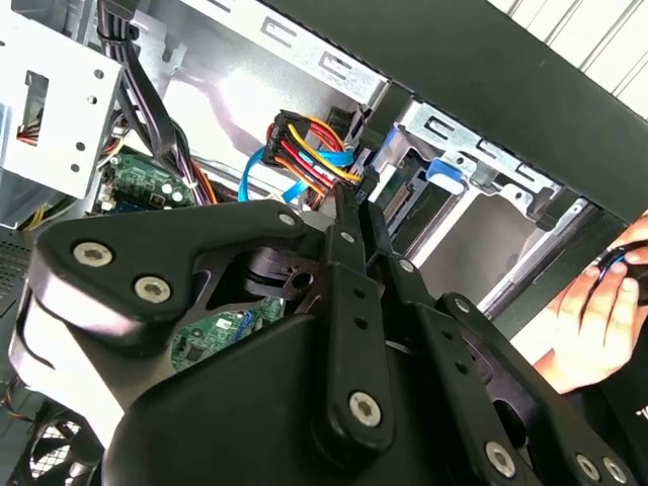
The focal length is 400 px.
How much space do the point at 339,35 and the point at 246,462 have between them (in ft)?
0.420

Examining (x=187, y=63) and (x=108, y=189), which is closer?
(x=187, y=63)

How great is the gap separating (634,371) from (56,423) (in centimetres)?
67.4

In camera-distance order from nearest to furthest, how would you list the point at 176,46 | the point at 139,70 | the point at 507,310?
the point at 139,70 → the point at 507,310 → the point at 176,46

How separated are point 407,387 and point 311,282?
43 millimetres

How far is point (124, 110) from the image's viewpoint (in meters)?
0.205

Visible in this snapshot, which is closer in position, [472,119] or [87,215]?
[472,119]

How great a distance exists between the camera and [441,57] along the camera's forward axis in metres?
0.139

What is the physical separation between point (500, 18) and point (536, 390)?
4.62 inches

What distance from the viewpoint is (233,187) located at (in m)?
0.342

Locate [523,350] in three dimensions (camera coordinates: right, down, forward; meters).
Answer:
(0.247, 0.135, 0.489)

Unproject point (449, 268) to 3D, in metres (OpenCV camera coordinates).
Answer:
(0.089, 0.020, 0.282)

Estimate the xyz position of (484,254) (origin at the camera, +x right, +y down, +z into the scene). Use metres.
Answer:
(0.101, 0.009, 0.249)

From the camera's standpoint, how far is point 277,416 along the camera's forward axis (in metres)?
0.064

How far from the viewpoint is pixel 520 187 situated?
0.183 m

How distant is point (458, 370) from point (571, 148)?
122 mm

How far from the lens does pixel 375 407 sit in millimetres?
66

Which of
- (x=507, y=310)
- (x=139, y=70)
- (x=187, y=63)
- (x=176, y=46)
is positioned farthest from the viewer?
(x=187, y=63)

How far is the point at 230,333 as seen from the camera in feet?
1.357

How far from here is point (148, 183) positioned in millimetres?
321

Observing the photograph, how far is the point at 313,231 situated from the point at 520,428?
7.4cm

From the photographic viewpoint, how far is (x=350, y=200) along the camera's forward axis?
150 millimetres

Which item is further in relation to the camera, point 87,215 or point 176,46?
point 87,215
